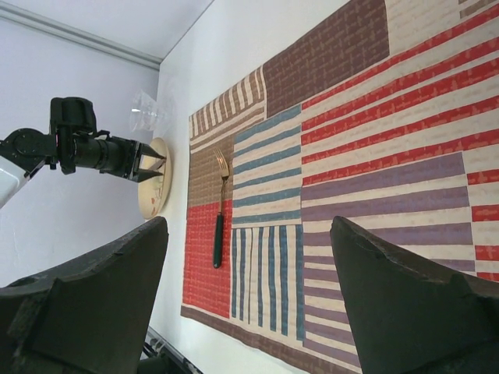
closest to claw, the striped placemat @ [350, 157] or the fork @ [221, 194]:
The striped placemat.
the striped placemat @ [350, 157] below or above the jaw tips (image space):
Above.
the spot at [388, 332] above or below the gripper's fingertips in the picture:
Below.
